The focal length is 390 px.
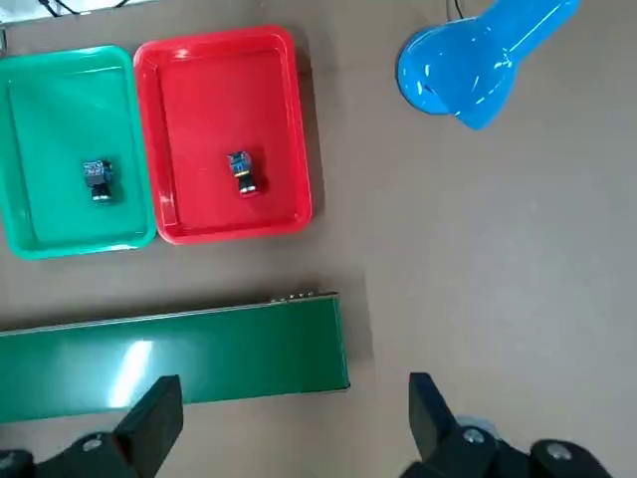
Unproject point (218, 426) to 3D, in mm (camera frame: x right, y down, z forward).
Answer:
(-187, 342, 706)

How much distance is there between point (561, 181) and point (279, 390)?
1.923 ft

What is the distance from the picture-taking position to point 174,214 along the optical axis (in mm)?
667

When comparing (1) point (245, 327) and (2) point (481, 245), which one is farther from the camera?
(2) point (481, 245)

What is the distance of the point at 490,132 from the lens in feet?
2.11

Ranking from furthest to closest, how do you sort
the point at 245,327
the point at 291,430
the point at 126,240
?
1. the point at 291,430
2. the point at 126,240
3. the point at 245,327

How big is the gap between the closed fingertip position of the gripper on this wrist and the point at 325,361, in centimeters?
48.1

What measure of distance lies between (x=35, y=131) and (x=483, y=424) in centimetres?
94.8

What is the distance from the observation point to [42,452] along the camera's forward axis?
720 mm

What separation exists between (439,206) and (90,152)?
61.2 centimetres

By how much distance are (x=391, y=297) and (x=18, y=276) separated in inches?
26.48

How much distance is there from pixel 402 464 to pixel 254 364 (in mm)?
342

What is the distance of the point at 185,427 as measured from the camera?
0.71 meters

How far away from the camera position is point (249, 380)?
0.62m

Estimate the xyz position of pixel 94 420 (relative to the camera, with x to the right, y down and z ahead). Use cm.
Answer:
(-42.0, 33.5, 71.1)

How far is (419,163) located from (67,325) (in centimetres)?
64.5

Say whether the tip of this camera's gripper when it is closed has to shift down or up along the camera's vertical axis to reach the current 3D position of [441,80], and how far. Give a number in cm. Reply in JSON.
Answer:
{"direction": "up", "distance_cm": 20.0}

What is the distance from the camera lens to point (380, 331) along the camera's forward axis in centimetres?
68.1

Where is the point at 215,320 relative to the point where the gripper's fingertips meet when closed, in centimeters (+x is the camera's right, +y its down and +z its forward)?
(-15.8, 7.2, 46.0)

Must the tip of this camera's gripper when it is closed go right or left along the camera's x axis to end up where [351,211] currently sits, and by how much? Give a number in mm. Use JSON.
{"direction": "right", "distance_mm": 64}

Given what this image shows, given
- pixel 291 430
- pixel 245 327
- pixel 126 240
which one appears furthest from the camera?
pixel 291 430

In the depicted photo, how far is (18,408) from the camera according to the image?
639 millimetres

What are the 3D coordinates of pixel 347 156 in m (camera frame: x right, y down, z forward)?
(0.048, -0.143, 0.655)

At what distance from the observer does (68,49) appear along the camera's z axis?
652 millimetres

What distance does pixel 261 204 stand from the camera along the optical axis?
0.66 m

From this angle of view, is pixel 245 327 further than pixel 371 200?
No
